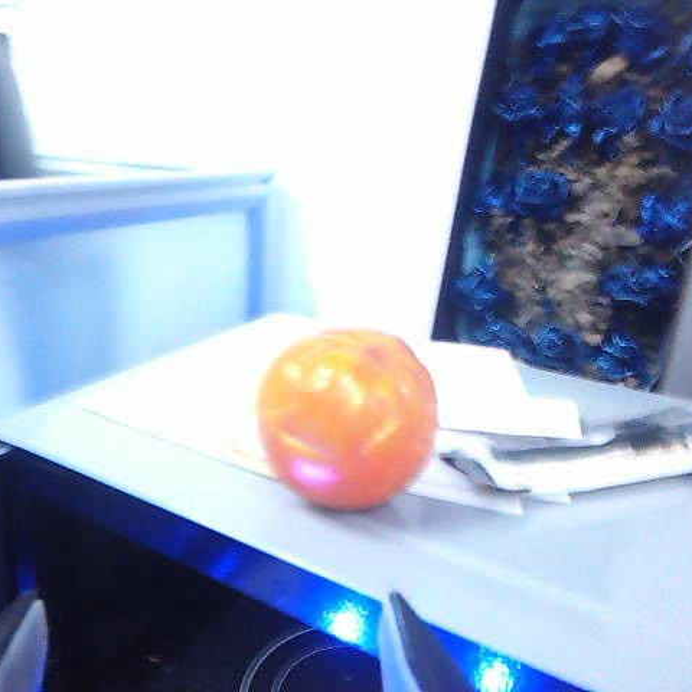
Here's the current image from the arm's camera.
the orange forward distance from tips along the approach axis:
13 cm.
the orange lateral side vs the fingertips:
Right.
